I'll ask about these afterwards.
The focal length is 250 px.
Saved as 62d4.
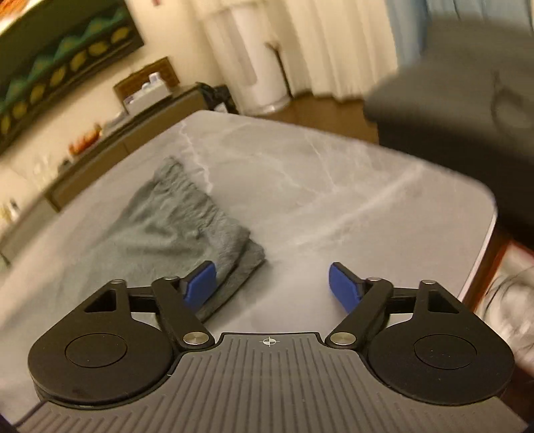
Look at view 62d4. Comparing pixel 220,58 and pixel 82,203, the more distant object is pixel 220,58.
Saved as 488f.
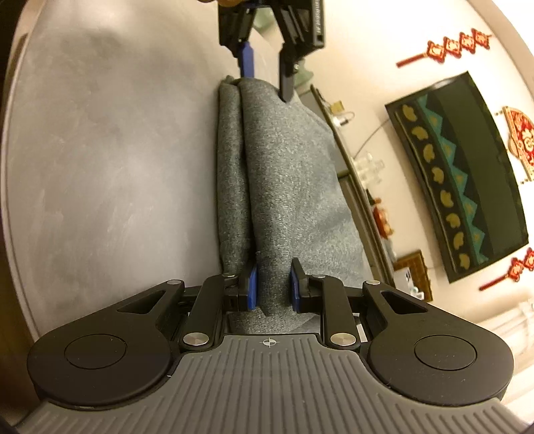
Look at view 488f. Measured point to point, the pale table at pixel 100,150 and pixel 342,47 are 230.0 cm apart.
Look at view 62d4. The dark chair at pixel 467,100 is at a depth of 45.9 cm.
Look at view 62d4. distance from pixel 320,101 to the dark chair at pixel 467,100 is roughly 134.9 cm
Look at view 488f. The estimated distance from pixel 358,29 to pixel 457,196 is 165.7 cm.
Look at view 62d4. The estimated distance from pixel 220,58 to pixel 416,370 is 184.7 cm.
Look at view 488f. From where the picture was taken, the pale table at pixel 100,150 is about 13.7 cm away.
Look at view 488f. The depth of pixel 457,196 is 144.5 cm.
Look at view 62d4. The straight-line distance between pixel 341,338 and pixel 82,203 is 61.2 cm.
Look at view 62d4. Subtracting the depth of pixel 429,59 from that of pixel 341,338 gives -68.0 cm.
